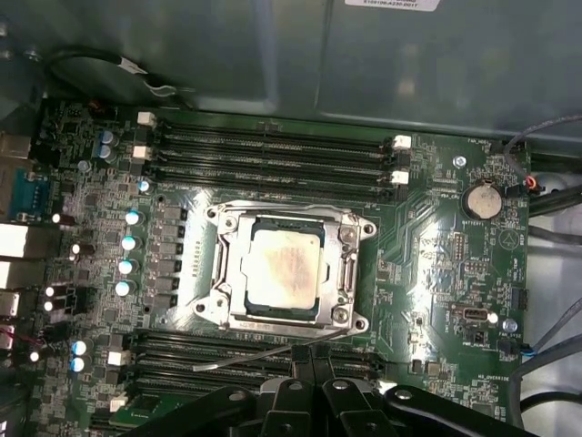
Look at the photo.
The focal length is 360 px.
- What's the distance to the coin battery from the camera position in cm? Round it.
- Roughly 21 cm.
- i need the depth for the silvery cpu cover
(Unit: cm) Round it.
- Roughly 21 cm.
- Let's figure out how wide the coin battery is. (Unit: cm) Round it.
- Roughly 2 cm.
